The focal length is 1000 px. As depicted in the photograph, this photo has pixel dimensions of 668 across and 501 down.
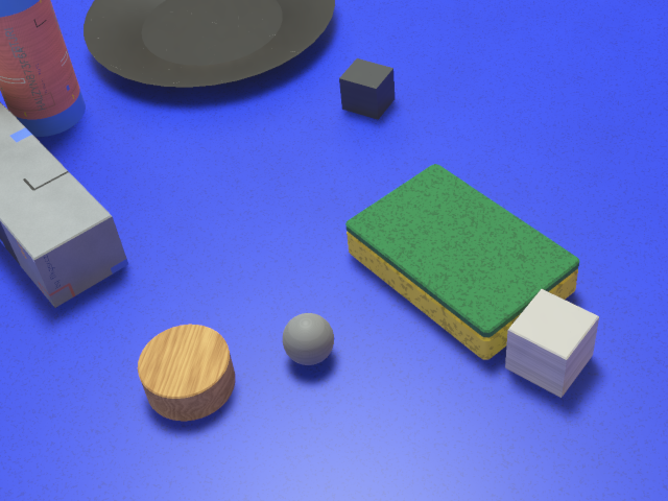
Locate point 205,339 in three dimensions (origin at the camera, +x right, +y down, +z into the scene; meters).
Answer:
(-0.066, 0.046, 0.513)

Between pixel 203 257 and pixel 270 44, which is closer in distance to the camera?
pixel 203 257

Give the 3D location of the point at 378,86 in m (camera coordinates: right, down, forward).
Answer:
(0.028, -0.105, 0.639)

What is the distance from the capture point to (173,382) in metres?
0.50

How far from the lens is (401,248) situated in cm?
53.9

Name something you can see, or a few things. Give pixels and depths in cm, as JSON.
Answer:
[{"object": "cylinder", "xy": [187, 372], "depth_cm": 49.9}, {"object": "block", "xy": [551, 342], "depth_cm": 47.9}, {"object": "box", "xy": [14, 184], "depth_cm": 57.9}]

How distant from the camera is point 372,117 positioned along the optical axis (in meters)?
0.66

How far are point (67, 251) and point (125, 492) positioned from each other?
0.465 ft

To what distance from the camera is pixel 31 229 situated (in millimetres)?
551

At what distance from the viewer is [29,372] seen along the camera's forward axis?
0.54 meters

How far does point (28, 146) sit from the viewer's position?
0.60 m

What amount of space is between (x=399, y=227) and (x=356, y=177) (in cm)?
7.8

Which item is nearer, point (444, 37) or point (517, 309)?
point (517, 309)

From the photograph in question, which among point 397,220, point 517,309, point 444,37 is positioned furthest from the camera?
point 444,37

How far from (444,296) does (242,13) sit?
335 millimetres

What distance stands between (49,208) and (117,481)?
0.545 feet

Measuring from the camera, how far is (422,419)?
0.49 metres

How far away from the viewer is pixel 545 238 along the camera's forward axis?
53.6 cm
